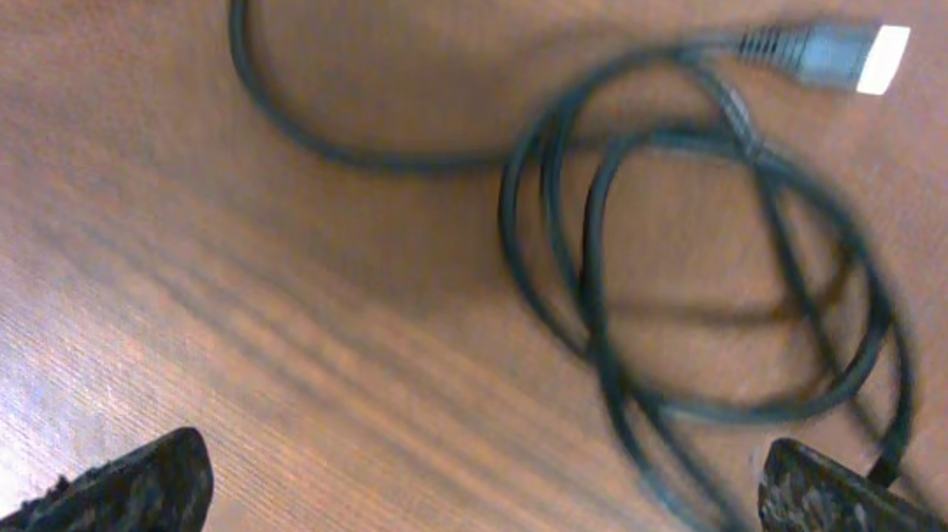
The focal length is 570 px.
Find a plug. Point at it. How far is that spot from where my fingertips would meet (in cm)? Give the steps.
Where the fingertips would meet: at (488, 464), depth ≈ 9.5 cm
Plug: at (833, 55), depth ≈ 21.0 cm
Forward = object depth - fingertip depth = 21.0 - 9.5 = 11.5 cm
Right of the fingertips ≈ 12.8 cm
Down from the fingertips ≈ -10.9 cm
Total distance = sqrt(forward^2 + right^2 + down^2) = sqrt(11.5^2 + 12.8^2 + (-10.9)^2) = 20.4 cm
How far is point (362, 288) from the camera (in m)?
0.20
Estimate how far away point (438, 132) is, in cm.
21.1
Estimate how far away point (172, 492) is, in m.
0.08
